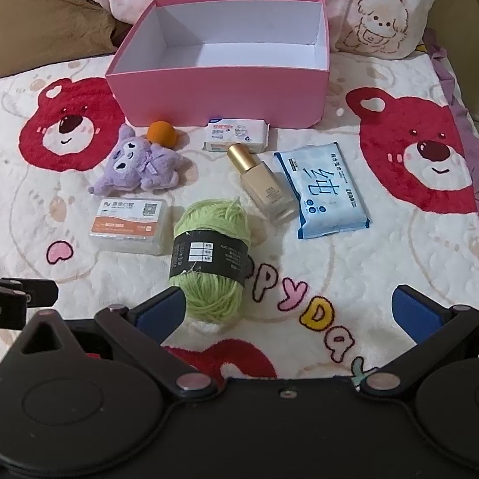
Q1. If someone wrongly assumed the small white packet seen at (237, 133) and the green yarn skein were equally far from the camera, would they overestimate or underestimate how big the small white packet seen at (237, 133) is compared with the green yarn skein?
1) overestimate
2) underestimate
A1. 2)

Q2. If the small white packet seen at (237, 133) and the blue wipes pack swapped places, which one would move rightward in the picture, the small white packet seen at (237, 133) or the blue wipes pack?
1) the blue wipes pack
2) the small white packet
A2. 2)

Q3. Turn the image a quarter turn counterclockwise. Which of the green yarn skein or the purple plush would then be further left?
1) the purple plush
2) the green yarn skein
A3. 1)

